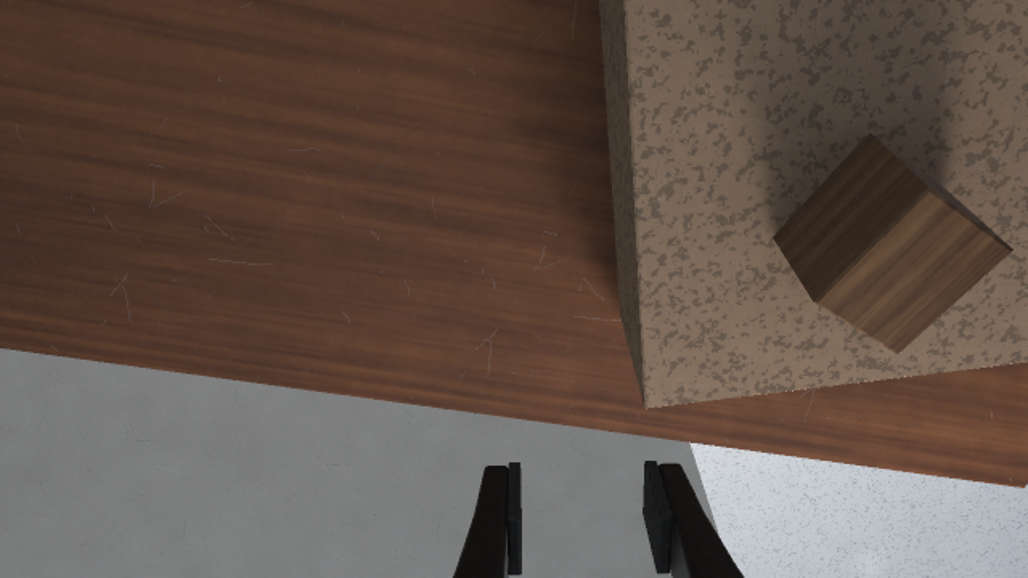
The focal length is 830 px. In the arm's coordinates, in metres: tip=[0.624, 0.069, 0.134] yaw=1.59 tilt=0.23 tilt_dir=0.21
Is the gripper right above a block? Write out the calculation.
Block: at (887, 246)
Spot straight below the gripper: (527, 121)
Offset right in the picture ≈ 0.096 m
Offset up in the picture ≈ -0.001 m
Picture right, in the arm's axes = (cos(yaw), sin(yaw)) = (cos(1.59), sin(1.59)) = (-0.019, 1.000)
Picture up, in the arm's axes = (-sin(yaw), cos(yaw)) = (-1.000, -0.019)
Move = offset right × picture right + offset up × picture up = 0.096 × (-0.019, 1.000) + (-0.001) × (-1.000, -0.019) = (-0.001, 0.096) m
Target = tip + move = (0.624, 0.069) + (-0.001, 0.096) = (0.623, 0.165) m
Length of the move = √((-0.001)² + 0.096²) = 0.096 m
Lined up (within 0.02 m)? 0.096 ≥ 0.02, so no
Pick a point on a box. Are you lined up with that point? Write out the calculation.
Box: at (765, 142)
Spot straight below the gripper: (527, 121)
Offset right in the picture ≈ 0.071 m
Offset up in the picture ≈ 0.015 m (as if seen from straight overhead; perspective puts the point's pixel below the landing spot)
Picture right, in the arm's axes = (cos(yaw), sin(yaw)) = (cos(1.59), sin(1.59)) = (-0.019, 1.000)
Picture up, in the arm's axes = (-sin(yaw), cos(yaw)) = (-1.000, -0.019)
Move = offset right × picture right + offset up × picture up = 0.071 × (-0.019, 1.000) + 0.015 × (-1.000, -0.019) = (-0.016, 0.071) m
Target = tip + move = (0.624, 0.069) + (-0.016, 0.071) = (0.608, 0.140) m
Length of the move = √((-0.016)² + 0.071²) = 0.073 m
Lined up (within 0.02 m)? 0.073 ≥ 0.02, so no
